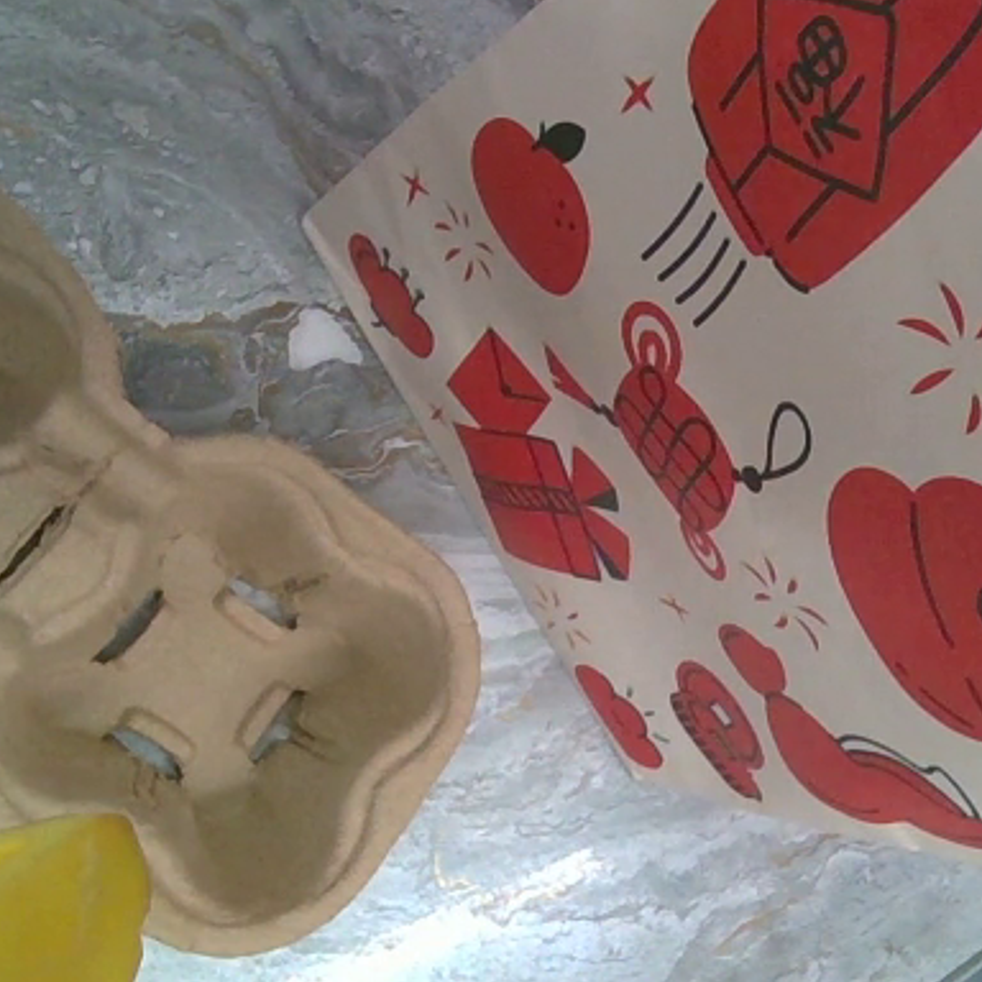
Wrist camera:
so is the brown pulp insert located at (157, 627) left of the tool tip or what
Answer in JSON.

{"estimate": true}

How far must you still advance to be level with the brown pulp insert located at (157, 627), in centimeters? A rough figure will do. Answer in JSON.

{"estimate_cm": 14}

